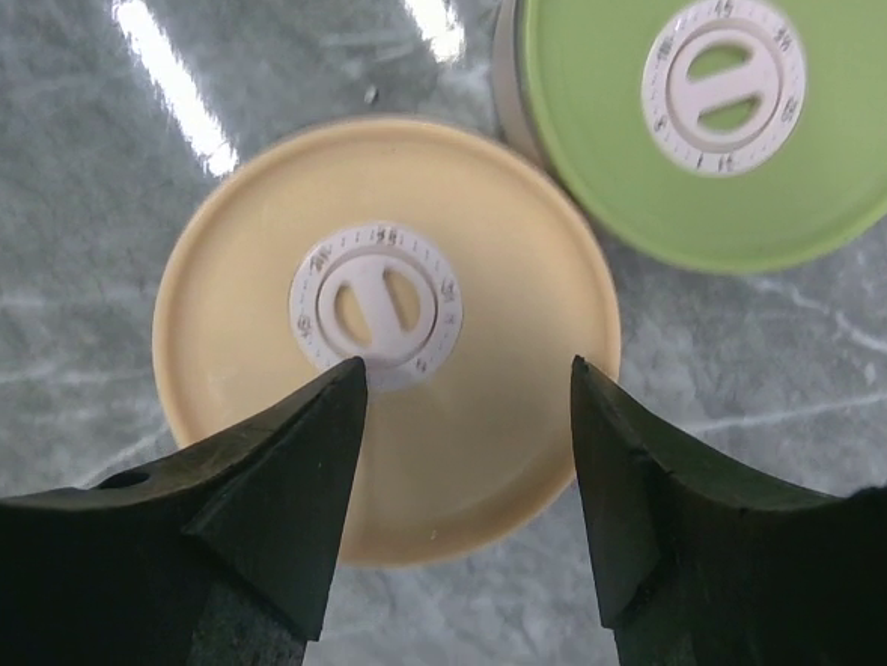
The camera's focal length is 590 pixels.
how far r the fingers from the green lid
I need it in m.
Around 0.097 meters

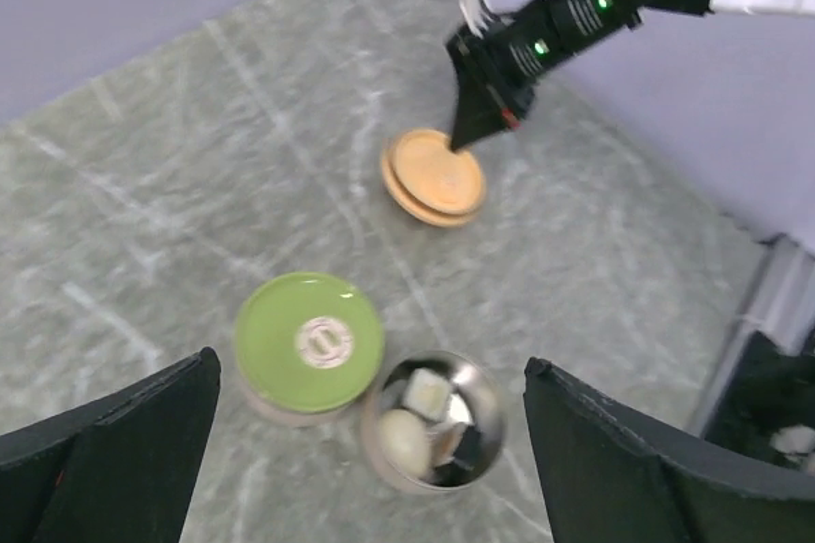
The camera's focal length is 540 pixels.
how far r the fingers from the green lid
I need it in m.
Around 0.281 meters

